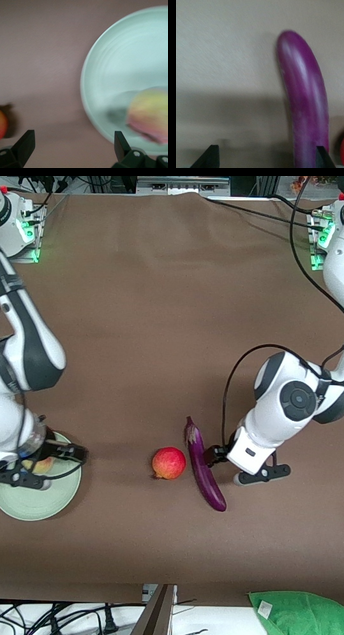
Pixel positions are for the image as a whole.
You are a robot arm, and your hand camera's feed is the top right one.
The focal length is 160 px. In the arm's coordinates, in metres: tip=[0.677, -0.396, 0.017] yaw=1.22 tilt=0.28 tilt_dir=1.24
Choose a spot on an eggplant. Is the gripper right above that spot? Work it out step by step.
Eggplant: pixel (305, 119)
Where the gripper would land: (263, 140)
Gap right in the picture ≈ 0.037 m
Gap up in the picture ≈ 0.030 m
Picture right, in the arm's axes = (cos(yaw), sin(yaw)) = (cos(1.22), sin(1.22)) = (0.344, 0.939)
Picture up, in the arm's axes = (-sin(yaw), cos(yaw)) = (-0.939, 0.344)
Move = gap right * picture right + gap up * picture up = 0.037 * (0.344, 0.939) + 0.030 * (-0.939, 0.344) = (-0.015, 0.045) m
Target = tip + move = (0.677, -0.396) + (-0.015, 0.045) = (0.662, -0.351) m
Distance to move = sqrt((-0.015)^2 + 0.045^2) = 0.047 m
Lined up (within 0.02 m)? 0.047 >= 0.02, so no
